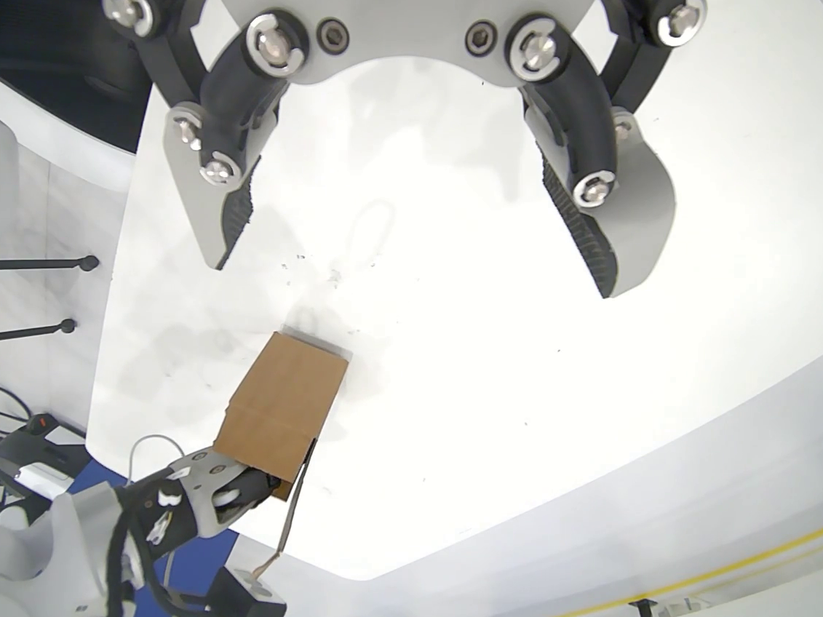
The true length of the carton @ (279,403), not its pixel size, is 11.4 centimetres.
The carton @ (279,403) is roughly 7.9 centimetres across.
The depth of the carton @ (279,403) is 29.2 centimetres.
